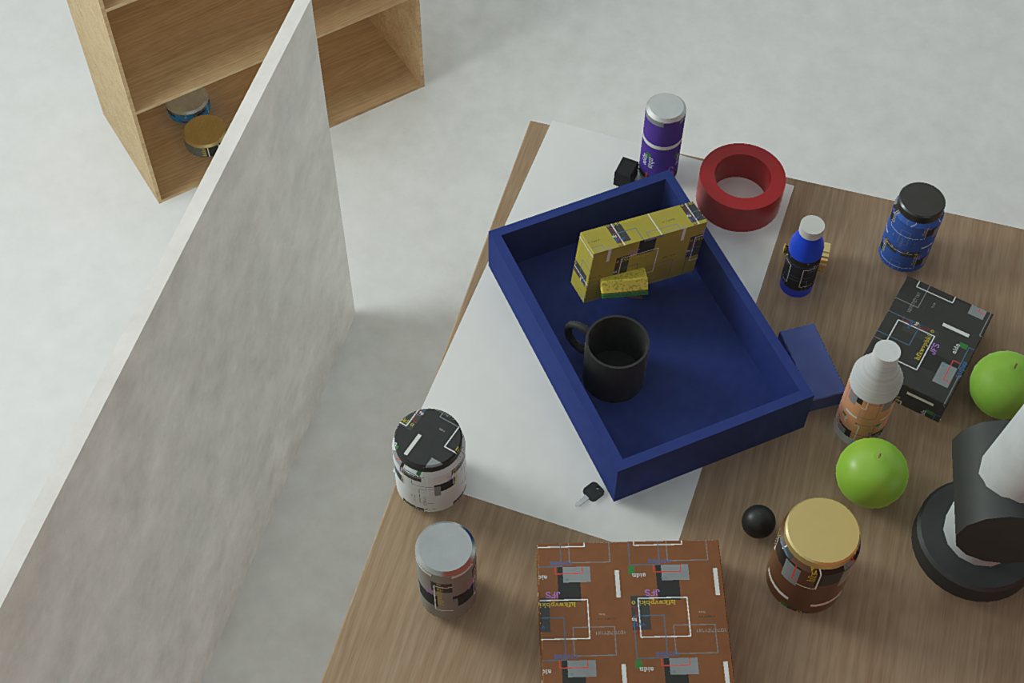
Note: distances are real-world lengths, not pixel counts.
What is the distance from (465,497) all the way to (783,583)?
38.7cm

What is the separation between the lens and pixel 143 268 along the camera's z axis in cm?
276.2

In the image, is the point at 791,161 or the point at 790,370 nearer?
the point at 790,370

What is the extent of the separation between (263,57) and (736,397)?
1.25m

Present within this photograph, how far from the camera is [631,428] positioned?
185.1 cm

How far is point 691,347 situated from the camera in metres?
1.92

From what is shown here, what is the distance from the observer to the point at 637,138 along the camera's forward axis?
9.655 feet

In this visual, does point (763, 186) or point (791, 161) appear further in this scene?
point (791, 161)

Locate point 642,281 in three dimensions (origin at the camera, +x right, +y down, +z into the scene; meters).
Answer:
(0.162, -0.074, 1.865)

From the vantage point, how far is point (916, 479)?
1.82 meters

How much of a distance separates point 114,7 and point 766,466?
1.33 metres

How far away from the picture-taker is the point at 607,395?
1858 mm

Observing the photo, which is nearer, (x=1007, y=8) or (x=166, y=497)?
(x=166, y=497)

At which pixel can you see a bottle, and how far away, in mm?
(870,393), 1745 mm

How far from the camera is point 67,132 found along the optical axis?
294.2cm

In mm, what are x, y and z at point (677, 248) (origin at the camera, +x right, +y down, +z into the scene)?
(208, -117, 1896)

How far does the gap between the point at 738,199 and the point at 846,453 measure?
40.2 cm

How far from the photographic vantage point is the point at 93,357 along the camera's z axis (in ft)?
8.71
